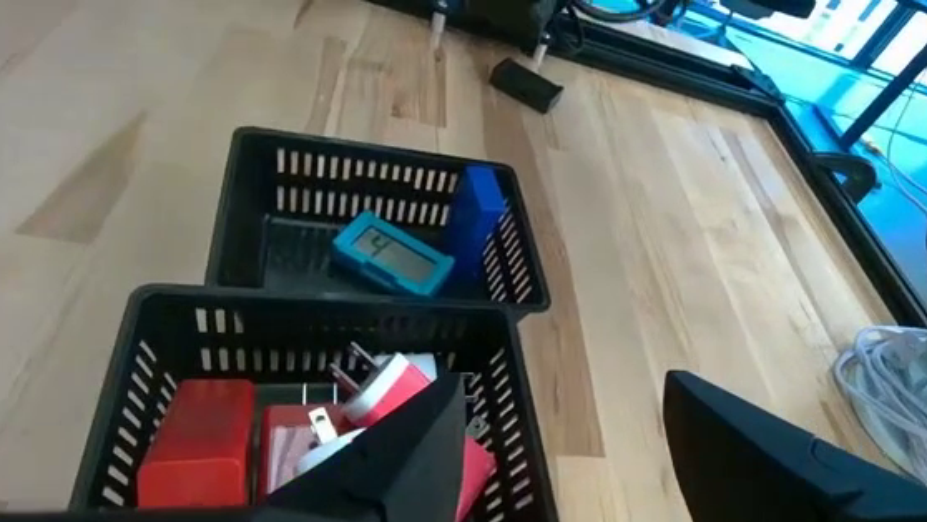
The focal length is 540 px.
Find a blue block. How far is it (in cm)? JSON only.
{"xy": [477, 208], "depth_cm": 28.7}
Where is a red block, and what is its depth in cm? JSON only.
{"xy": [193, 467], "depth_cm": 16.1}
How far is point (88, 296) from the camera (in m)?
0.247
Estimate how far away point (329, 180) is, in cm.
30.1
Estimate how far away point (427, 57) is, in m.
0.479
